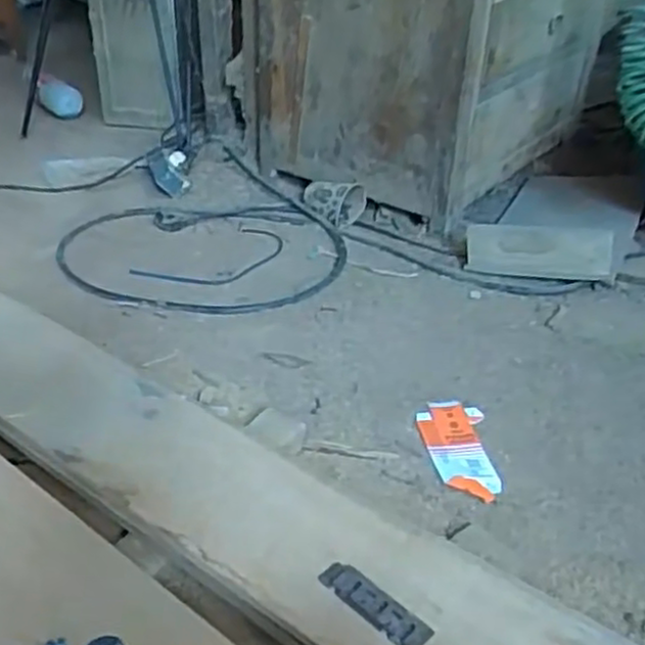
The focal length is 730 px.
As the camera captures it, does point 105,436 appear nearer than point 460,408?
Yes

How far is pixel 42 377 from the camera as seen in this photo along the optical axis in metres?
0.79

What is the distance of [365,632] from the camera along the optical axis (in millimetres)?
557

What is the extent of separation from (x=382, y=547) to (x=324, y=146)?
80.1 centimetres

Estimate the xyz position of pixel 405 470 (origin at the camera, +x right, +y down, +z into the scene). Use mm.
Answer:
(84, 155, 784)

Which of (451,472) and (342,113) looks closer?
(451,472)

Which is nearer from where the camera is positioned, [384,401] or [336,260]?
[384,401]

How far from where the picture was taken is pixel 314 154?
127.2 centimetres

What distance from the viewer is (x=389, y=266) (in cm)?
114.6

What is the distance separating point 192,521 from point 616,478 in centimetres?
43.7

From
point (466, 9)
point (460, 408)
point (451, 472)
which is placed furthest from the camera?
point (466, 9)

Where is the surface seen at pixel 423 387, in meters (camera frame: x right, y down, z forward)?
(0.118, 0.078, 0.896)

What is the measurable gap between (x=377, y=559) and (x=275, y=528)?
0.09 meters

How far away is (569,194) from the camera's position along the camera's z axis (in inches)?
52.82

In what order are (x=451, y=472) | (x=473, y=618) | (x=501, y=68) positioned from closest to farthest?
(x=473, y=618) < (x=451, y=472) < (x=501, y=68)

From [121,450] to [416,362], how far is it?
1.333 feet

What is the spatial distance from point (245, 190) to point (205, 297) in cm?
36.7

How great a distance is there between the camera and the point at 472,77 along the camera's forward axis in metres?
1.05

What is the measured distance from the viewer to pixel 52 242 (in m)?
1.17

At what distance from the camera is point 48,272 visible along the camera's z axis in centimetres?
110.4

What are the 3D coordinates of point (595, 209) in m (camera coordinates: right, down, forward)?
(0.440, -0.186, 1.264)

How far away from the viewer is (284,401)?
869 mm

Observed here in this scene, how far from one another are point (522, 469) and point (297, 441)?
234 mm
